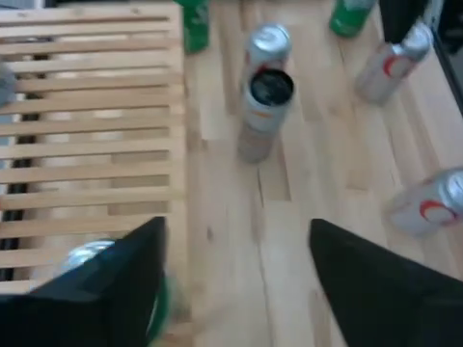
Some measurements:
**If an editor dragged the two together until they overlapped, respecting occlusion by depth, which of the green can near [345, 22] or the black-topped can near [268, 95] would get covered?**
the green can

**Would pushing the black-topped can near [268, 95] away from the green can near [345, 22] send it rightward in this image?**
no

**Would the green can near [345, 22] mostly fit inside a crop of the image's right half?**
yes

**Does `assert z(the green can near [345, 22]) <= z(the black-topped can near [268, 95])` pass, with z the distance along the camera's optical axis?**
no

